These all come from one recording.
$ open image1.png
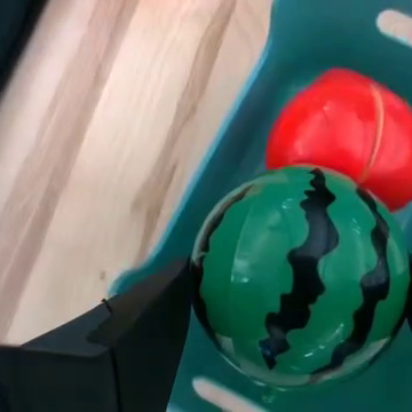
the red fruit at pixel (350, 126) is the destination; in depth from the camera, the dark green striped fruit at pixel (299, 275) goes farther
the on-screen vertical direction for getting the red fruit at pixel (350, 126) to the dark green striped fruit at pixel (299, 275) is down
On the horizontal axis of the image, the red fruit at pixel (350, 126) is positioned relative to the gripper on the right.
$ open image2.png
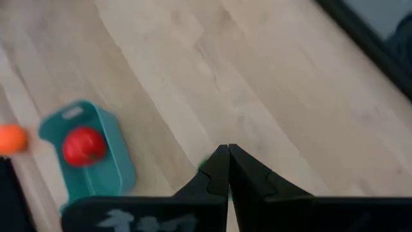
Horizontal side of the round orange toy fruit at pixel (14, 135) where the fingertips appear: right
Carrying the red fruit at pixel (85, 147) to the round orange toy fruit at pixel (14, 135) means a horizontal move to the left in the frame.
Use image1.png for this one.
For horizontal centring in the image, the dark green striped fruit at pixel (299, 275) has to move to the left.
